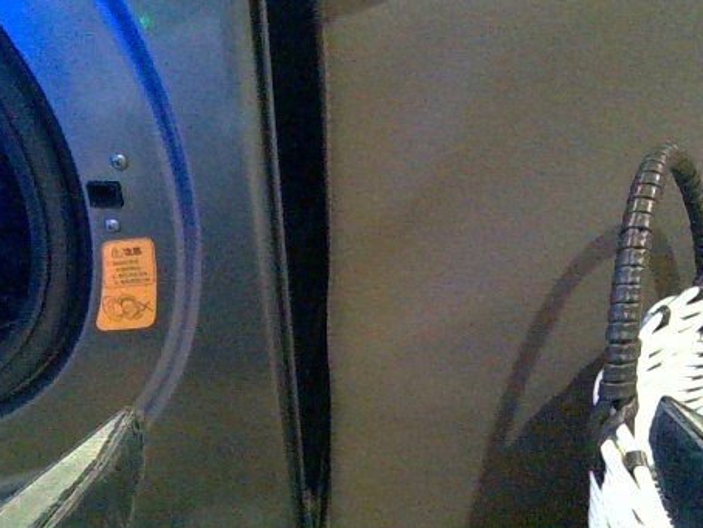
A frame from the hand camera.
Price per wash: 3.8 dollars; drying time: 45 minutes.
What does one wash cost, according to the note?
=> 3.8 dollars
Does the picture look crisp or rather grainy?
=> Rather grainy and soft
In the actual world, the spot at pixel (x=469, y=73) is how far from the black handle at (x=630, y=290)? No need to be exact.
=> About 0.14 metres
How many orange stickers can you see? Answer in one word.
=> One
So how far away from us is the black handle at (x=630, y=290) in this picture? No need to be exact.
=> About 0.21 metres
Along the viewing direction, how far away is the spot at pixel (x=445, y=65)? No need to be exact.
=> About 0.30 metres
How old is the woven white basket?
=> Can't tell from a photo
